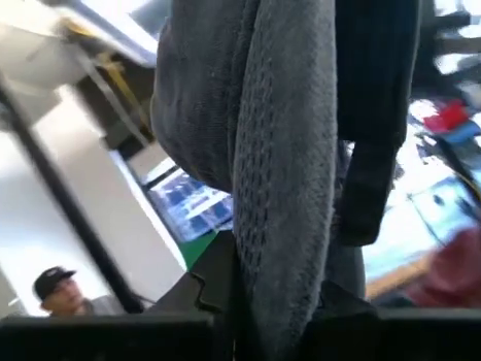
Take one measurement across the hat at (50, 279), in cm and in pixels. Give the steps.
Physical size ~ 18.7 cm
Opposite edges: (35, 293), (63, 269)
Size in pixels = sqrt((63 - 35)**2 + (293 - 269)**2) = 37 px
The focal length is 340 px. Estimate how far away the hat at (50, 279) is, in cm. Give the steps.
Distance = focal length * physical size / size in pixels = 340 * 18.7 / 37 = 171.8 cm
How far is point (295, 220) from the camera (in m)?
0.07
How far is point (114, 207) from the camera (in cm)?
365.3
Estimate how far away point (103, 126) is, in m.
3.81
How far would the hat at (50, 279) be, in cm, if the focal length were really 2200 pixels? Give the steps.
Distance = focal length * physical size / size in pixels = 2200 * 18.7 / 37 = 1111.9 cm
